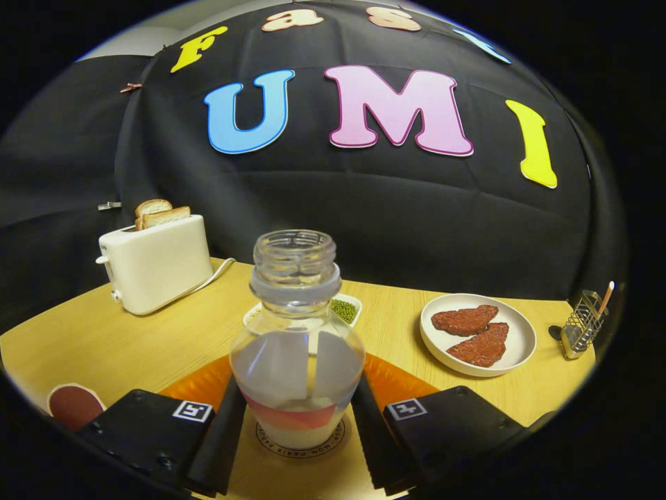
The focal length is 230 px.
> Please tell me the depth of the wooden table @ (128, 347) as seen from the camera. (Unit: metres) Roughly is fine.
0.19
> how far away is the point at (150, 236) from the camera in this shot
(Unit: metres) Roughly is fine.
0.28
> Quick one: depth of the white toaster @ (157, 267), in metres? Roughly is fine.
0.30
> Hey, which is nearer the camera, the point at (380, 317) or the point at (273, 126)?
point at (380, 317)
